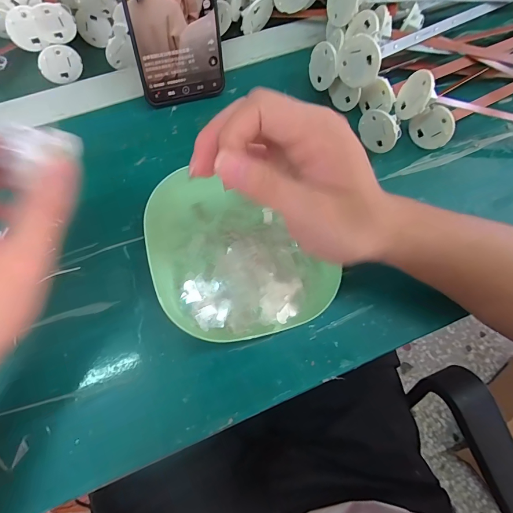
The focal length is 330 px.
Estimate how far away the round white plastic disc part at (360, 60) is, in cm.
26.9
